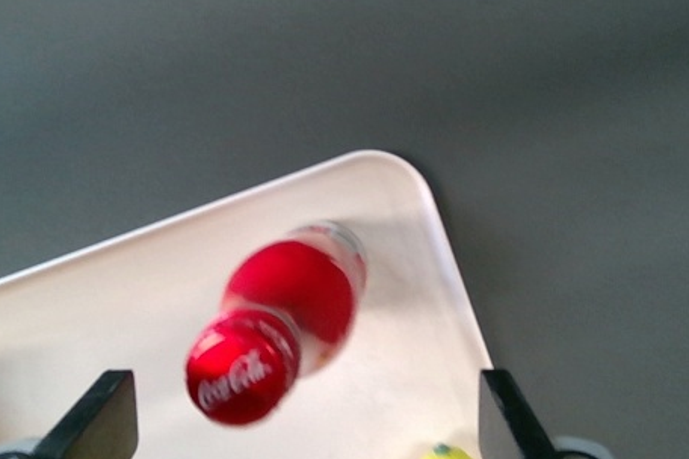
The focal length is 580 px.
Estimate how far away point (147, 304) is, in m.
0.328
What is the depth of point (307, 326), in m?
0.201
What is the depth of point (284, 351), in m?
0.166
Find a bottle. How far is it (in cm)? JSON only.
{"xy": [281, 323], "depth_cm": 17.4}
